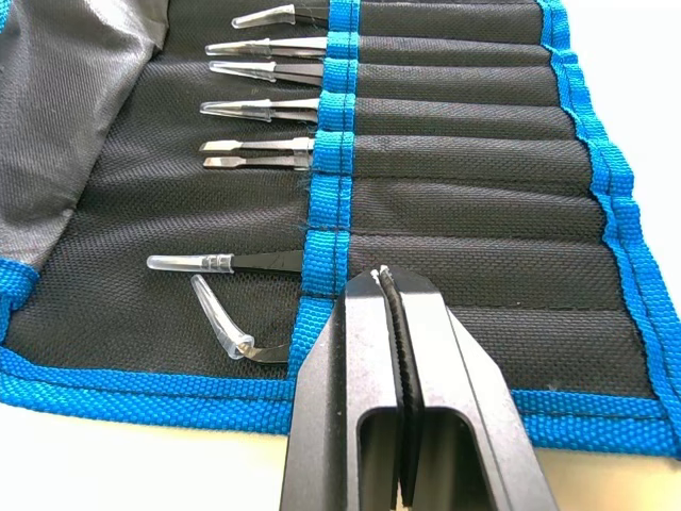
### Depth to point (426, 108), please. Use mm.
137 mm

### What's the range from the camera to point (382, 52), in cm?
15.1 cm

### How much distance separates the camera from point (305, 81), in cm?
14.6 cm

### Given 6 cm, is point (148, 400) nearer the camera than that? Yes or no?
No

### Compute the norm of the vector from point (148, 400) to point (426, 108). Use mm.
117 mm

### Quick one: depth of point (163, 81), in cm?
14.9 cm

